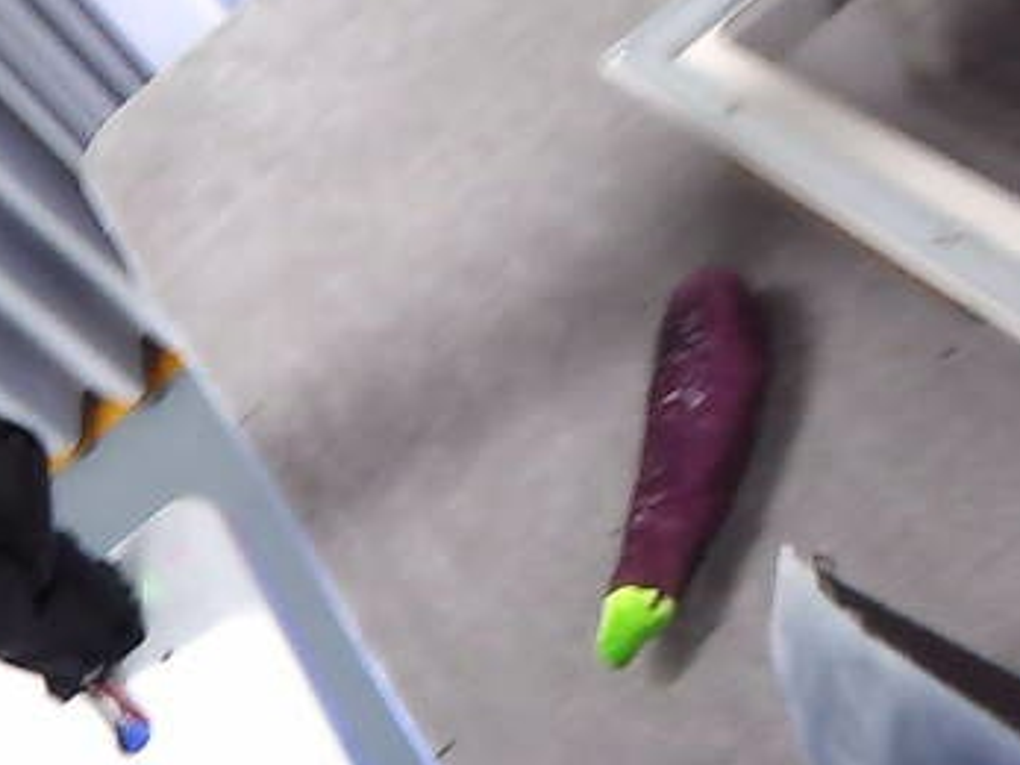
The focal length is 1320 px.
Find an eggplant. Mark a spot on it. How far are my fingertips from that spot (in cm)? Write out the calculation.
Where the fingertips would meet: at (336, 595), depth ≈ 13.4 cm
Eggplant: at (709, 357), depth ≈ 51.4 cm
Forward = object depth - fingertip depth = 51.4 - 13.4 = 38.0 cm
Right of the fingertips ≈ 14.4 cm
Down from the fingertips ≈ -1.9 cm
Distance = √(forward² + right² + down²) = √(38.0² + 14.4² + (-1.9)²) = 40.7 cm
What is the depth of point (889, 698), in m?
0.112
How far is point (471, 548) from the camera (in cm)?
56.2
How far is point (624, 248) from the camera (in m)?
0.614
